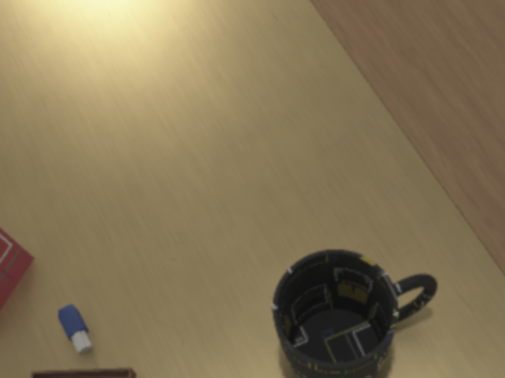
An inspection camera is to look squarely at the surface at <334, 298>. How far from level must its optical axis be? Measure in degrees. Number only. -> 6
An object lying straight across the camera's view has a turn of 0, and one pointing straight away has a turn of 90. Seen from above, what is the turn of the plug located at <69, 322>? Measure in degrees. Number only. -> 62
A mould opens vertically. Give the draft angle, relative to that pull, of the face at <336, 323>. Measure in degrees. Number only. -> 90
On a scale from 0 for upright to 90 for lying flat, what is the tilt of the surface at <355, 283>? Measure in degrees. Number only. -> 3
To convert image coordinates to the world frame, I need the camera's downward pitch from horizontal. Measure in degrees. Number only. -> 61
